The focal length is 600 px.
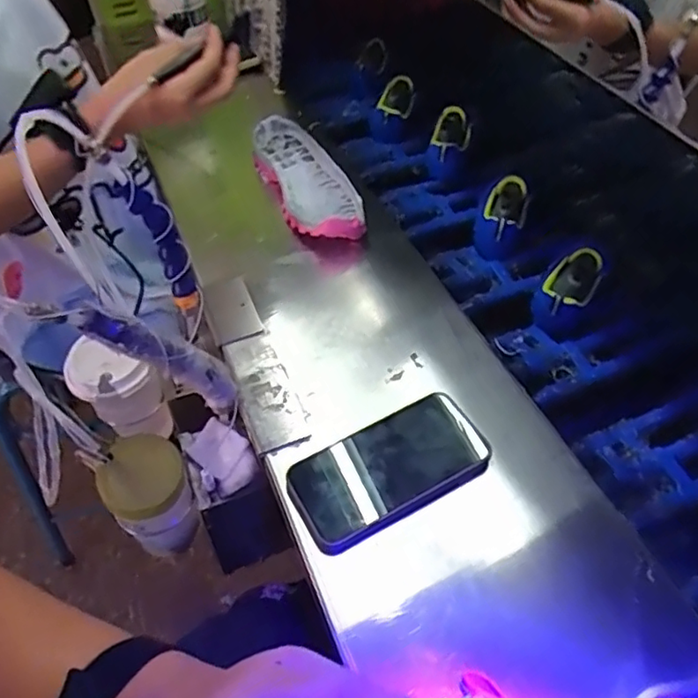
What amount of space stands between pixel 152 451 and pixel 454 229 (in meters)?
0.478

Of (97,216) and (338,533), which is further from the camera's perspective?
(97,216)

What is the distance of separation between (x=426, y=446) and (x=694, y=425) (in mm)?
281

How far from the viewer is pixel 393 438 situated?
518 mm

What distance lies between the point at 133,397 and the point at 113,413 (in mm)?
42

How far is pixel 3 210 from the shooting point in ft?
1.966

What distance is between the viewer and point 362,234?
716mm

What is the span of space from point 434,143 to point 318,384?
43.1 centimetres

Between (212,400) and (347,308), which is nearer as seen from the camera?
(212,400)

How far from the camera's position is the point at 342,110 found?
100.7cm

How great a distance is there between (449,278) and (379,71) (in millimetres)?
492

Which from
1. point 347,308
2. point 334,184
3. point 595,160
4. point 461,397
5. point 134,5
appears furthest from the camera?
point 134,5

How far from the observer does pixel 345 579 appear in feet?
1.661

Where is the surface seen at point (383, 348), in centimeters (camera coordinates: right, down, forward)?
(3.5, 0.0, 59.9)

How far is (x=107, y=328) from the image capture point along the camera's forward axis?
449 mm

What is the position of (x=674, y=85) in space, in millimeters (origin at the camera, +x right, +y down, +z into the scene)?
(532, -430, 984)

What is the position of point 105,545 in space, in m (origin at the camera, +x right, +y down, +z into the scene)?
(-0.534, 0.430, 1.320)

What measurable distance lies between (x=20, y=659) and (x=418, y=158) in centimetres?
81.0

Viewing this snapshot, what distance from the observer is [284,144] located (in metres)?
0.828

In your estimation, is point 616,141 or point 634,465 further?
point 616,141

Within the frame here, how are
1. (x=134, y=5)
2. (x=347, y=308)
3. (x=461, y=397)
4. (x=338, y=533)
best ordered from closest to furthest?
(x=338, y=533)
(x=461, y=397)
(x=347, y=308)
(x=134, y=5)

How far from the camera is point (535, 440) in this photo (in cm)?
53.5

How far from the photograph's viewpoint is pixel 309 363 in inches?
23.23
